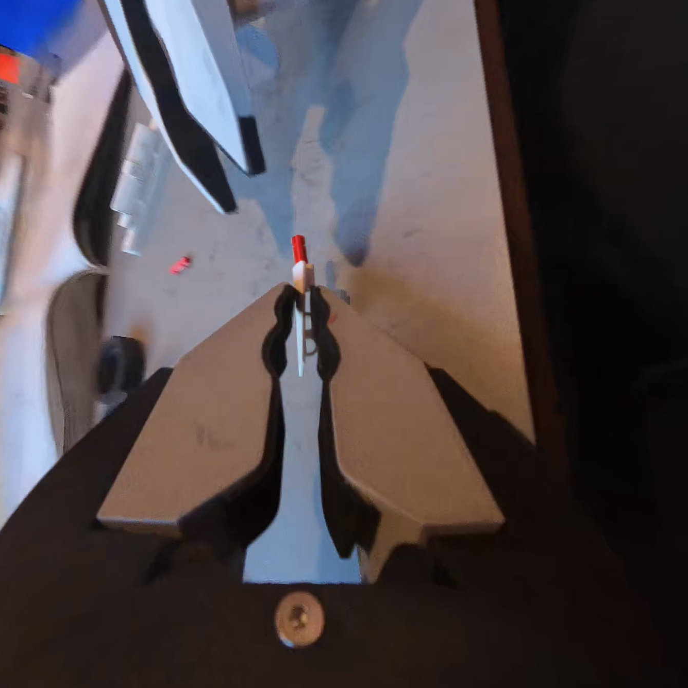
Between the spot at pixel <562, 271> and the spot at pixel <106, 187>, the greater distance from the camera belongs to the spot at pixel <106, 187>.
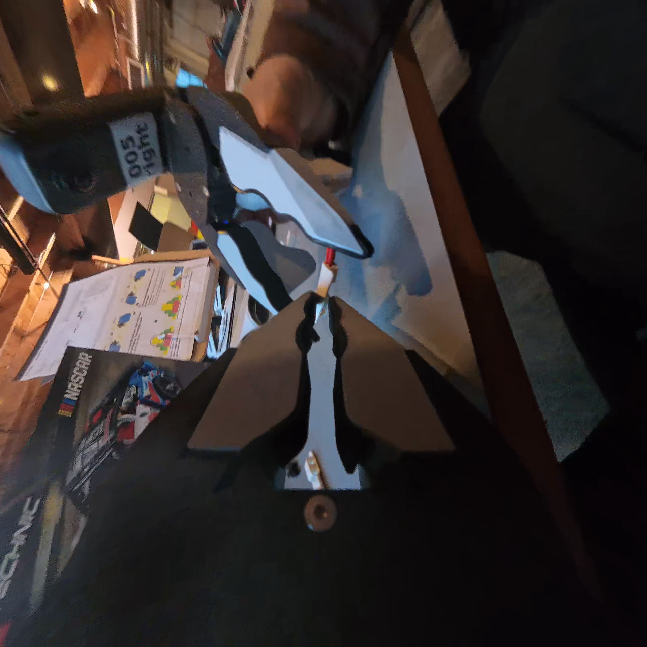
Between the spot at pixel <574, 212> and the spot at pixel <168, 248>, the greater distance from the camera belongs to the spot at pixel <168, 248>.
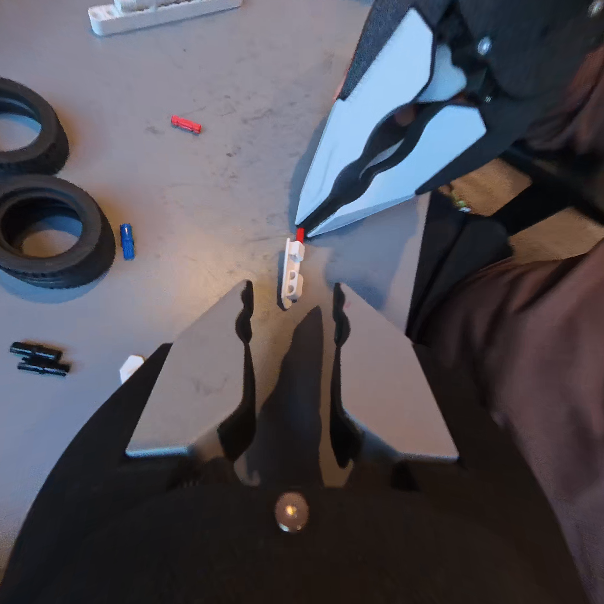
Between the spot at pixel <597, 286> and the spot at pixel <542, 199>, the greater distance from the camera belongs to the spot at pixel <542, 199>.
